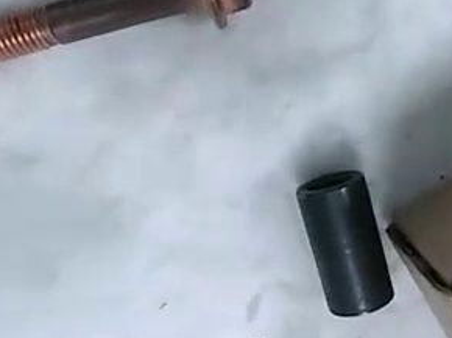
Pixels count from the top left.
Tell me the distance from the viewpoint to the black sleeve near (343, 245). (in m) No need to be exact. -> 0.17 metres
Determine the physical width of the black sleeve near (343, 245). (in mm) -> 17 millimetres
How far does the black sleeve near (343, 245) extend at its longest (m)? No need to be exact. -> 0.04 metres
